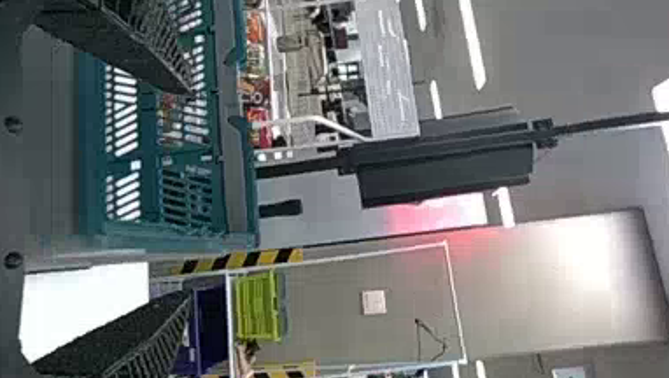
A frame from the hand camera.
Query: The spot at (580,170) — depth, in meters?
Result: ~2.623 m.
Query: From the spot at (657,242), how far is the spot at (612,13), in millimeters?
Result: ~1378 mm.
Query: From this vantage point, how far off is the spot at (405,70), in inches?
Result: ~62.4 in.
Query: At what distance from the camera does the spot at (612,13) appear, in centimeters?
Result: ~224.1 cm.
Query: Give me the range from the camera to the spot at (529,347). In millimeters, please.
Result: ~1977 mm.
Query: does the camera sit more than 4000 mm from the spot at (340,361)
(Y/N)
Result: N.
